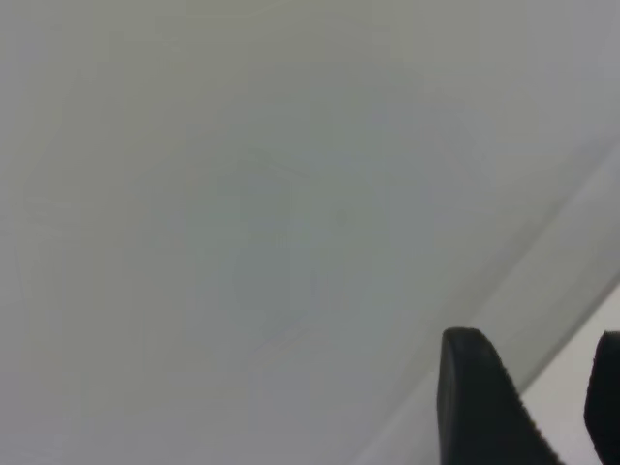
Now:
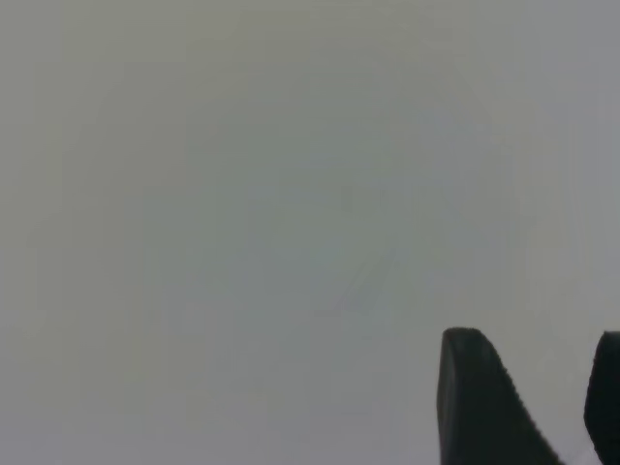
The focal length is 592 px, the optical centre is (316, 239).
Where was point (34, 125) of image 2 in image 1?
out of view
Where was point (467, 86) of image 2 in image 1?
out of view
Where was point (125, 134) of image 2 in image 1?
out of view
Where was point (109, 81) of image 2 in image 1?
out of view
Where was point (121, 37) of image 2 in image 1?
out of view
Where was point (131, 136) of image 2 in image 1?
out of view
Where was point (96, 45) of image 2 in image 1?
out of view
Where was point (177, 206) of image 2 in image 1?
out of view
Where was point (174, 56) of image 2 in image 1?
out of view
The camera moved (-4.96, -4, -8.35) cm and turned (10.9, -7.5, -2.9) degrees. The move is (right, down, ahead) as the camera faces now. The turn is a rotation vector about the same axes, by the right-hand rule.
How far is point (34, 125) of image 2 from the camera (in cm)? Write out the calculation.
Same point in image 1: out of view, so can't triangulate
Depth by eye ~ 34.9 cm
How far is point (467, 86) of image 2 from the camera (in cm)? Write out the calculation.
Same point in image 1: out of view, so can't triangulate
Depth by eye ~ 39.0 cm
